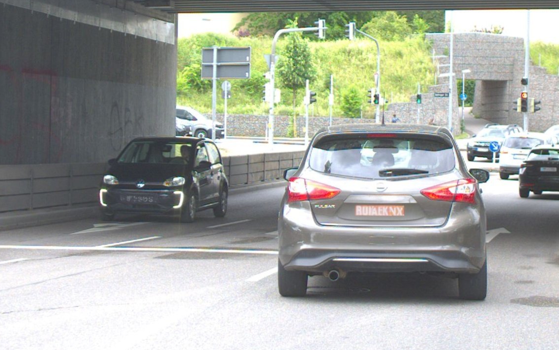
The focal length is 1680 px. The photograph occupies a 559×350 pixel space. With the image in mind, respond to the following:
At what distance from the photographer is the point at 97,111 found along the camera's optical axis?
1534 inches

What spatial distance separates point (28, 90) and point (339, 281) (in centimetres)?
2176

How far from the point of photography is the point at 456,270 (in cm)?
1336

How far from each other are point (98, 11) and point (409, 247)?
2643 centimetres

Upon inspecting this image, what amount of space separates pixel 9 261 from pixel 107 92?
69.3ft

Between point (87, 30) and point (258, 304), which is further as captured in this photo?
point (87, 30)

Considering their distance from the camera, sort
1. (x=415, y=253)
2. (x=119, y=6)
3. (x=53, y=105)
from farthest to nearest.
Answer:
(x=119, y=6), (x=53, y=105), (x=415, y=253)

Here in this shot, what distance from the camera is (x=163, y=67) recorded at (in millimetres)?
44430

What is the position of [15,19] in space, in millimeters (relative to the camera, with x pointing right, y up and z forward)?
(-5308, 3102, 33652)

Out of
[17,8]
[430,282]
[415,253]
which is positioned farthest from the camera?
[17,8]

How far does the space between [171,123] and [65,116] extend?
28.0 ft

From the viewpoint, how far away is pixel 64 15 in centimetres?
3653

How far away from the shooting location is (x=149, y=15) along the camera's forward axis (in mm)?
43011

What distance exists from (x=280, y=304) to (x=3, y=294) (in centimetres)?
241

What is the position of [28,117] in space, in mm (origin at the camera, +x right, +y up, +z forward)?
(-5166, 1168, 34476)

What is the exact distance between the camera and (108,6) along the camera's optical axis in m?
39.7

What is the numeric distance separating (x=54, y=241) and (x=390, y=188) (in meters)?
10.8

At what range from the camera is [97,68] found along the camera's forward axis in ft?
128

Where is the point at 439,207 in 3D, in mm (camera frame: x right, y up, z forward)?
(1269, -255, 13468)

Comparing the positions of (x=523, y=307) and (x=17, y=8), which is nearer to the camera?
(x=523, y=307)

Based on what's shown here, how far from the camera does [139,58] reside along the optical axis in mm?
42092

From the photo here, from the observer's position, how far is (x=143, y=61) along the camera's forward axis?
139 ft
